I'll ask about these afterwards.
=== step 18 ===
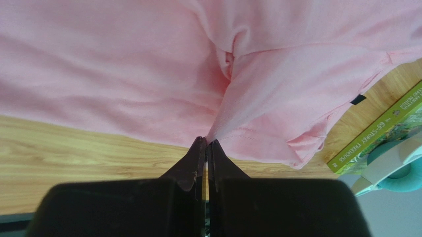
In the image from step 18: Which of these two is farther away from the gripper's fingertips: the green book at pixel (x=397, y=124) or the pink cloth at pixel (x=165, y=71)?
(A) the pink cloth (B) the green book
(B) the green book
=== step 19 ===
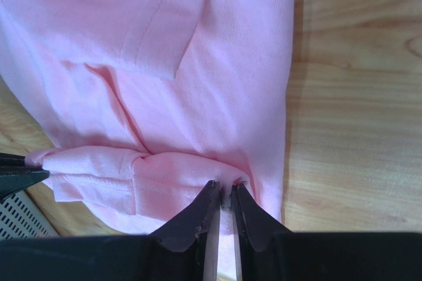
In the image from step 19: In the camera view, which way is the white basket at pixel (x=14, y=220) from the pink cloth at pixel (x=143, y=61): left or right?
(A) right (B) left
(B) left
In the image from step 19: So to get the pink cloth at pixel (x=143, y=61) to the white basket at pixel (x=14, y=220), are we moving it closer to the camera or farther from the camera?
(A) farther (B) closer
(A) farther
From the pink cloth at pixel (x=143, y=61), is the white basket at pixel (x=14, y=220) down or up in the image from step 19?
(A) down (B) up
(A) down
